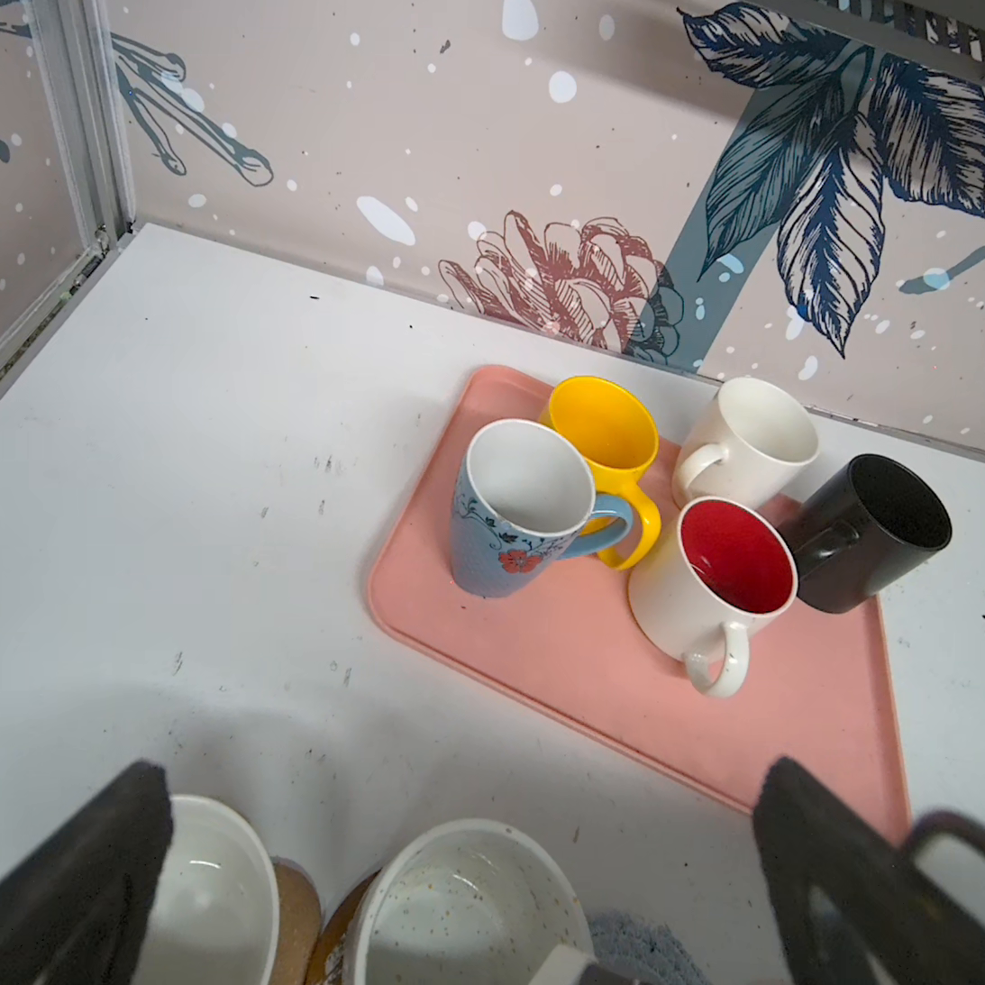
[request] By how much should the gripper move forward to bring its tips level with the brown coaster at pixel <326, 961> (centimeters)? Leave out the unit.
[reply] 9.2
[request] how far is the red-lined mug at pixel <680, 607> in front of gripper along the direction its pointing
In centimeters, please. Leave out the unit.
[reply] 24.6
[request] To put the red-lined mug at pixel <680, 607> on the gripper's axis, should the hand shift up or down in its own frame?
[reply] down
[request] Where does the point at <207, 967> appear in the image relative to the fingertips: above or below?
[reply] below
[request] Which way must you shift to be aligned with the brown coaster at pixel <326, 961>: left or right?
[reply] left
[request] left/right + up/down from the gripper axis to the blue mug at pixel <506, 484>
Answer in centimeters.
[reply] right 3.8, then down 12.5
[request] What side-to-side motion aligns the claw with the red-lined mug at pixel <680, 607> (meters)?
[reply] right 0.149
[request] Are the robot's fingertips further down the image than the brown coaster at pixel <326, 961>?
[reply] no
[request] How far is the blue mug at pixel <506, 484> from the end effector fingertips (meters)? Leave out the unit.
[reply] 0.327
